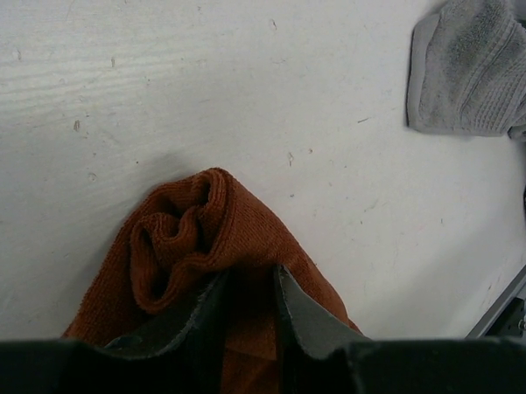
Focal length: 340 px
**I need to center on the brown cloth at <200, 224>. Shift left or right? Answer in a sentence.**
Relative to the gripper, the brown cloth is on the left.

**The grey towel at <475, 61> on the left side of the tool?**
no

